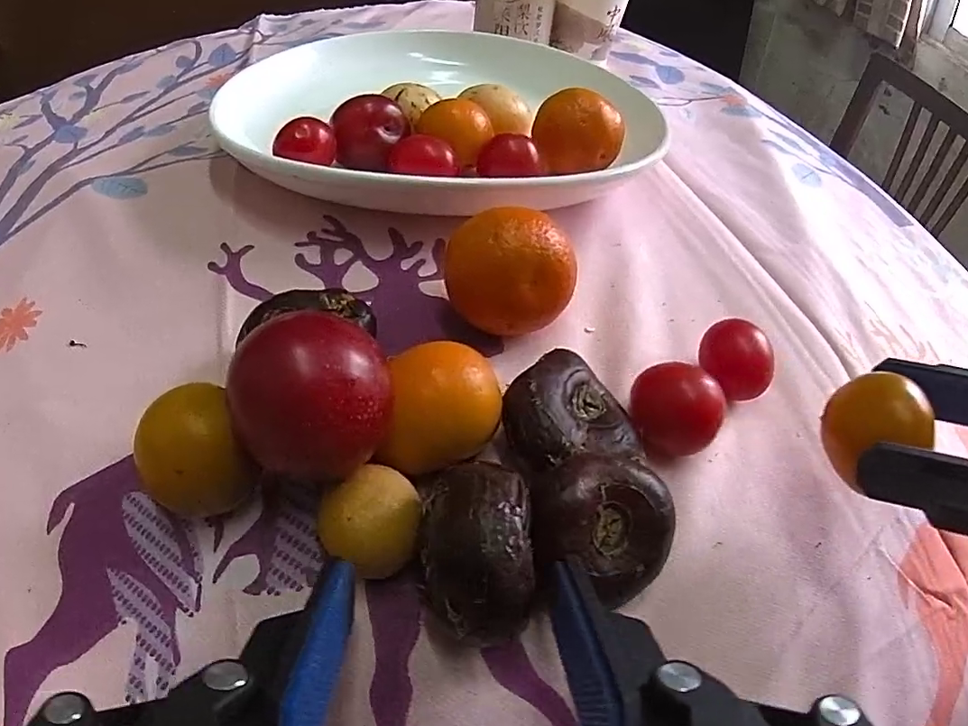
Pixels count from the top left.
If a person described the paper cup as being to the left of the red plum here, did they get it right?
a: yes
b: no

b

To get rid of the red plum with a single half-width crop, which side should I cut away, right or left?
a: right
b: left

b

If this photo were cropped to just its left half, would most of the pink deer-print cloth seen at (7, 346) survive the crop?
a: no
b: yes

b

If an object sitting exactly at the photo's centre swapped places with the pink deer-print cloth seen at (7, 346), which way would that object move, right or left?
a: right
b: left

b

